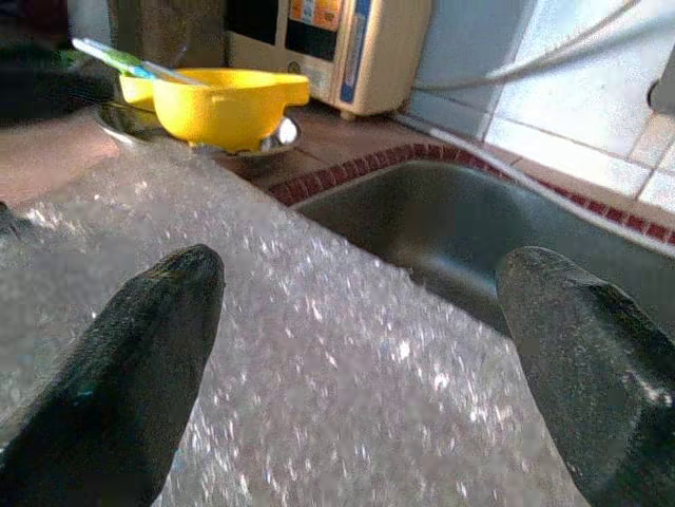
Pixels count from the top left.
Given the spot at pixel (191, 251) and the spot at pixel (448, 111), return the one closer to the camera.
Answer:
spot at pixel (191, 251)
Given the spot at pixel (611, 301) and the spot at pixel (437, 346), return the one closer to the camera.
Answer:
spot at pixel (611, 301)
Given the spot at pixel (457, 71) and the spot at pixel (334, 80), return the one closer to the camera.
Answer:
spot at pixel (334, 80)
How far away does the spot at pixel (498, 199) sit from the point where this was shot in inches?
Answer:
18.8
